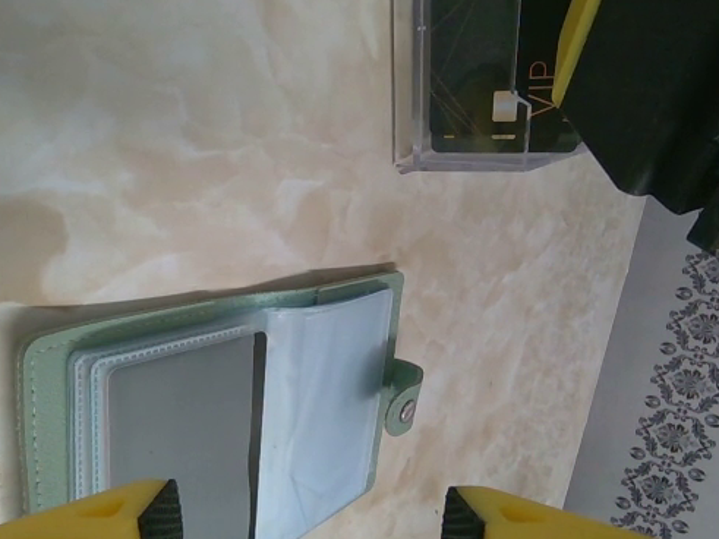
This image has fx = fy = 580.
does the gripper need to shift right to line up with the card holder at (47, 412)
Answer yes or no.
no
does the gripper need to shift right to line up with the grey card
Answer yes or no.
no
Given the gripper's current pointing direction, how far ahead of the fingertips is the card holder in cm?
4.0 centimeters
Along the gripper's forward direction, how far do the fingertips have left to the grey card in cm?
5.5 centimeters
